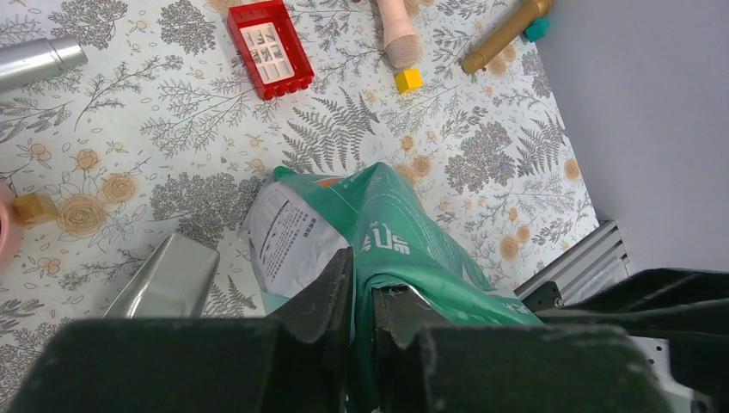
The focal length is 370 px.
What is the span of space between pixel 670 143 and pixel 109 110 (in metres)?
0.787

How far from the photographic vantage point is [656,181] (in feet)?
2.071

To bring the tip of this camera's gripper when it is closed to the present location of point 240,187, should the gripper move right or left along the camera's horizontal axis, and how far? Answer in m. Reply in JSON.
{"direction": "left", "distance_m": 0.143}

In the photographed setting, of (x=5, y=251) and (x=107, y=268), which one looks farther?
(x=107, y=268)

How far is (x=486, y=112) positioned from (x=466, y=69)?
75mm

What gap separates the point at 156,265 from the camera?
1.234ft

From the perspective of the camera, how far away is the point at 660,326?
157 mm

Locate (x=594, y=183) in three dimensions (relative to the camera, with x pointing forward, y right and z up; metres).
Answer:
(0.723, 0.450, 0.053)

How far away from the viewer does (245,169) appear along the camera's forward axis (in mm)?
428

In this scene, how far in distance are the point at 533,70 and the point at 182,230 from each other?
0.619 metres

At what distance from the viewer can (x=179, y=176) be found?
0.397 metres

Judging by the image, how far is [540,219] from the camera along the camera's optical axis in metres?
0.629

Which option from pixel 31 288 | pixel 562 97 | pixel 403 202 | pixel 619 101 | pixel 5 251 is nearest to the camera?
pixel 403 202

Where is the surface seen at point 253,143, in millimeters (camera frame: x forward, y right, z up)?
(434, -133, 79)

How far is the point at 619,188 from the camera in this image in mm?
687

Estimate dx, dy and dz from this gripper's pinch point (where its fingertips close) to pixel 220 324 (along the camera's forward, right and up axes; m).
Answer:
(-0.116, -0.011, 0.008)

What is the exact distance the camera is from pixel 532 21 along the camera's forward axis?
623mm

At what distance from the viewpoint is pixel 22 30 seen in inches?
13.79

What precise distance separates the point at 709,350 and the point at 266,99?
433 mm

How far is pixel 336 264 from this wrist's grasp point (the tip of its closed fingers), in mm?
27

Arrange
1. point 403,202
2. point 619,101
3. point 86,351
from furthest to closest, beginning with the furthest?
point 619,101 → point 403,202 → point 86,351

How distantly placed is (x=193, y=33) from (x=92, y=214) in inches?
8.83

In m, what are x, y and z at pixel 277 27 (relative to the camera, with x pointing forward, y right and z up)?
(0.452, -0.110, 0.225)

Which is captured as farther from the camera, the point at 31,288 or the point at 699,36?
the point at 699,36

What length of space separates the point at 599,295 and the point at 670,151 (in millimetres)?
561

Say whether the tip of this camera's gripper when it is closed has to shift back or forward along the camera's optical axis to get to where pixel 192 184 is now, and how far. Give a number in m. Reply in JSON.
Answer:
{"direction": "forward", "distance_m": 0.253}

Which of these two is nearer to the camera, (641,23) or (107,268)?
(107,268)
